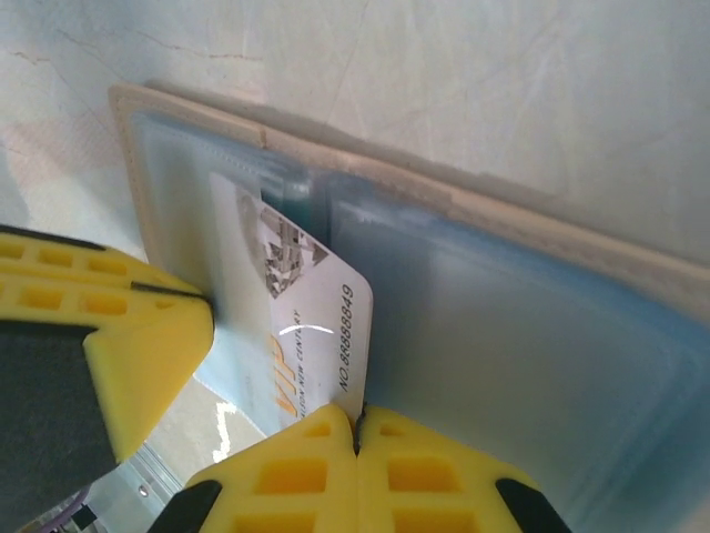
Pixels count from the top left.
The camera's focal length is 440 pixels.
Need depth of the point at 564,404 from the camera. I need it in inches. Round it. Roughly 3 inches.
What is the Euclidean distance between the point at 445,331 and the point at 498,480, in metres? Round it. The distance is about 0.03 metres.
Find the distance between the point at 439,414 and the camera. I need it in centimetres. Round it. Estimated at 10 centimetres.
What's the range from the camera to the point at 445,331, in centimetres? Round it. 9 centimetres.
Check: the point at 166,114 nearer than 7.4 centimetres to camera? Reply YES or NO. NO
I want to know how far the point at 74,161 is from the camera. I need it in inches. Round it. It's about 6 inches away.
